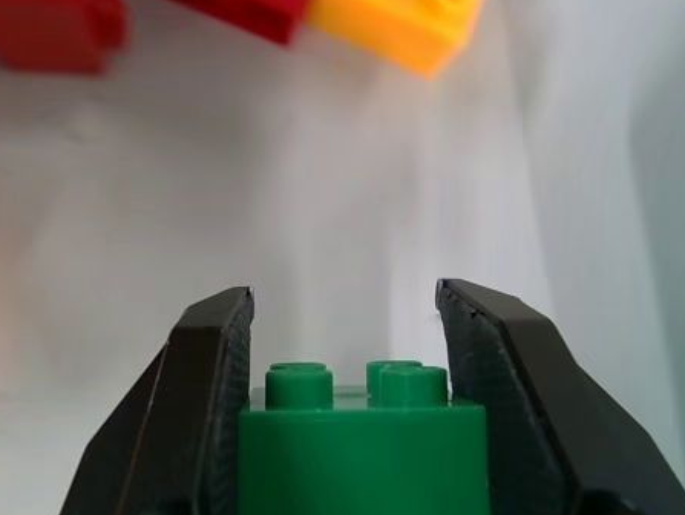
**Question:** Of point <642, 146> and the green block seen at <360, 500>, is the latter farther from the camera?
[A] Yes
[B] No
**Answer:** B

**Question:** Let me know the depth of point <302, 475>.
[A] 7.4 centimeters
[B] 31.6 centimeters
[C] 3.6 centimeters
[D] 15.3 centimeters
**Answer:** A

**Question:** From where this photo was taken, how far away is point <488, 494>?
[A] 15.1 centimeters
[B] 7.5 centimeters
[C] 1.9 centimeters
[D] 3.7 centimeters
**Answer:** B

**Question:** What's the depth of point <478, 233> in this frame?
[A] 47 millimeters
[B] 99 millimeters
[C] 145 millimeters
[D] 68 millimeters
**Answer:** C

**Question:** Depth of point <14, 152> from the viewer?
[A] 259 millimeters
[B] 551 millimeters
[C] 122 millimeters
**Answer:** C

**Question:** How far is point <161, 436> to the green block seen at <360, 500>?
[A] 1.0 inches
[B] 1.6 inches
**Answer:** A

